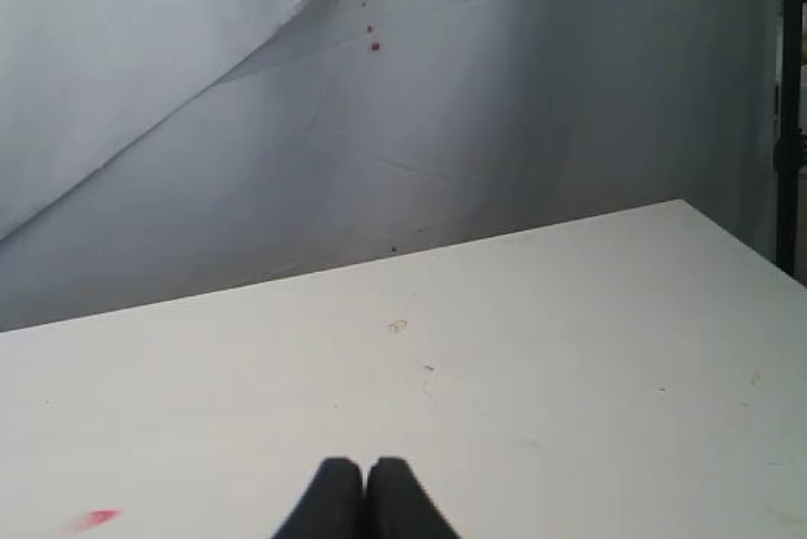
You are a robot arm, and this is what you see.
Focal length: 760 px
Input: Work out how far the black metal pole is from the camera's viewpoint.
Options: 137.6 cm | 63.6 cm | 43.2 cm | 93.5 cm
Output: 93.5 cm
